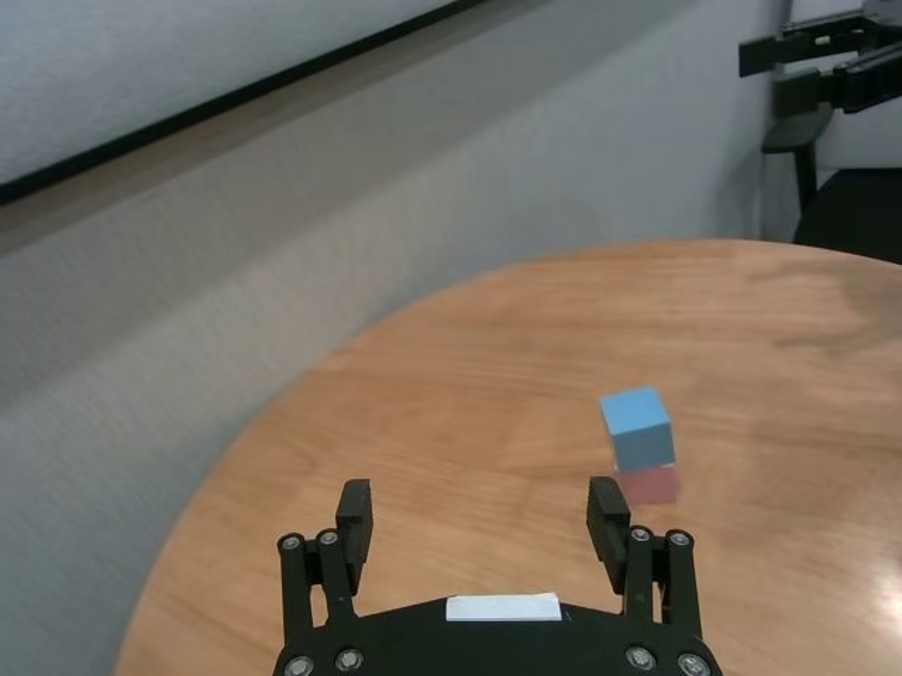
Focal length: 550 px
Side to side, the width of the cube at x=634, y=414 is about 2.9 centimetres.
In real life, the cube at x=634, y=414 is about 4.2 centimetres long.
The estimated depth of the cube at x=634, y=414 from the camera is 28.5 centimetres.
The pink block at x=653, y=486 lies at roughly 30.0 centimetres from the camera.
